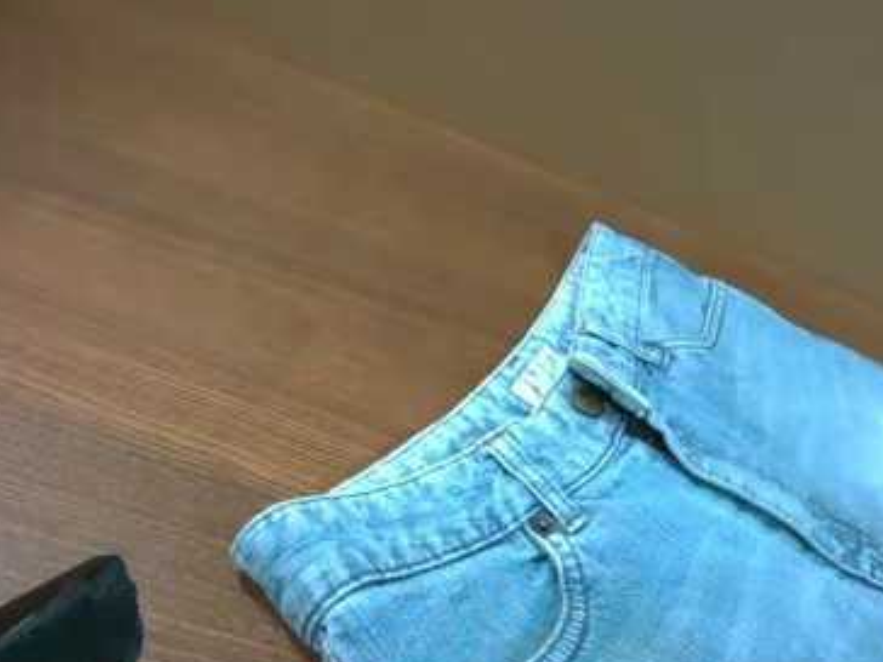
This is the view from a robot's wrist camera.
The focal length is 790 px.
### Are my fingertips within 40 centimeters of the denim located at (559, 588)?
yes

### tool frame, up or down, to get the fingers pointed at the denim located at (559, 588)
down

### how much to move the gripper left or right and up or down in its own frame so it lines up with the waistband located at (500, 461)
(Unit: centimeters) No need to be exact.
1 centimeter to the left, 12 centimeters down

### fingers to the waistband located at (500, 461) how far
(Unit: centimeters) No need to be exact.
22 centimeters

